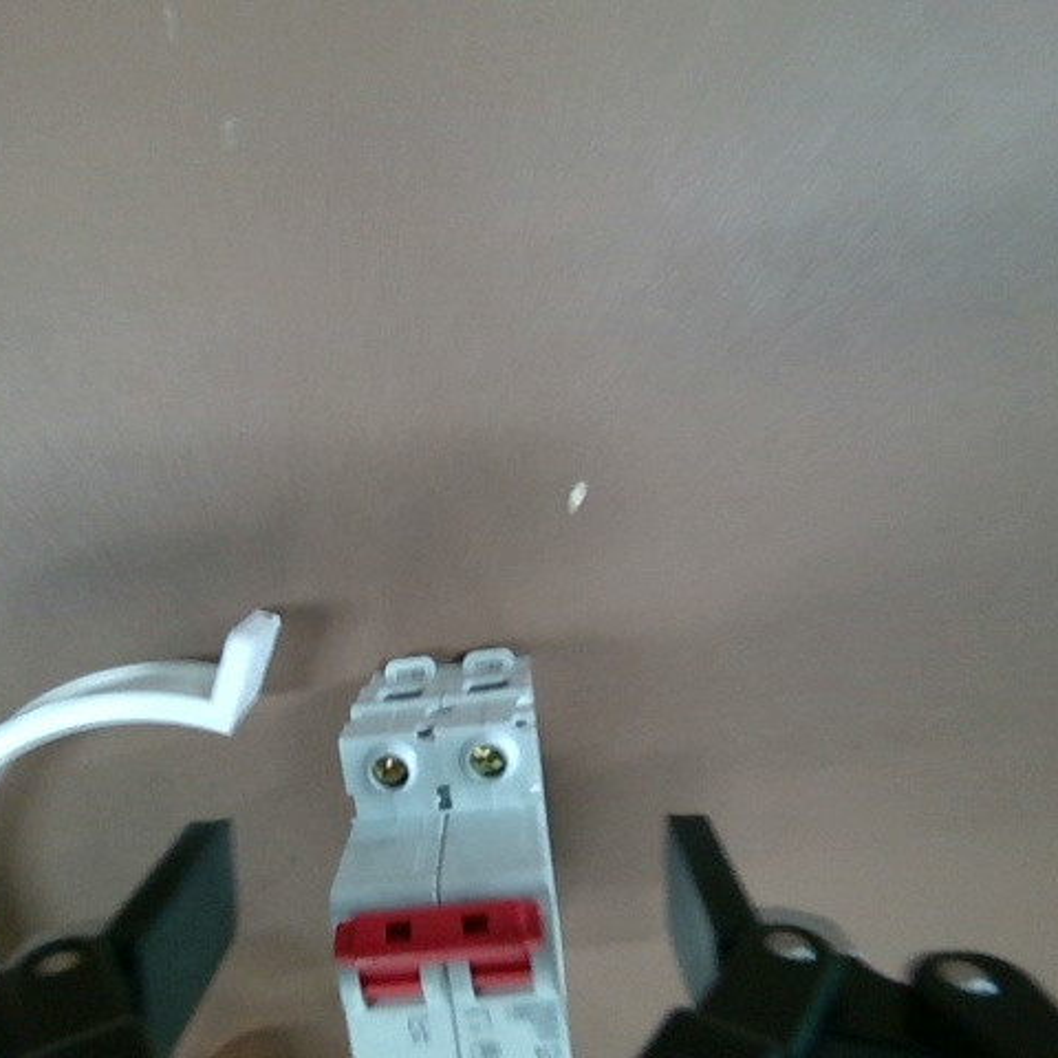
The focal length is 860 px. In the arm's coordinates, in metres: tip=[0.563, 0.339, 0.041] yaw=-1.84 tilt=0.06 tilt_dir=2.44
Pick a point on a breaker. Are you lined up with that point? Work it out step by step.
Breaker: at (448, 882)
Where the gripper would land: (449, 843)
Offset right in the image ~ 0.002 m
Offset up in the image ~ 0.009 m (as if seen from straight overhead; perspective puts the point's pixel below the landing spot)
Image right, in the arm's axes = (cos(yaw), sin(yaw)) = (cos(-1.84), sin(-1.84)) = (-0.266, -0.964)
Image up, in the arm's axes = (-sin(yaw), cos(yaw)) = (0.964, -0.266)
Move = offset right * image right + offset up * image up = 0.002 * (-0.266, -0.964) + 0.009 * (0.964, -0.266) = (0.008, -0.004) m
Target = tip + move = (0.563, 0.339) + (0.008, -0.004) = (0.571, 0.335) m
Distance to move = sqrt(0.008**2 + (-0.004)**2) = 0.009 m
Lined up (within 0.02 m)? 0.009 < 0.02, so yes
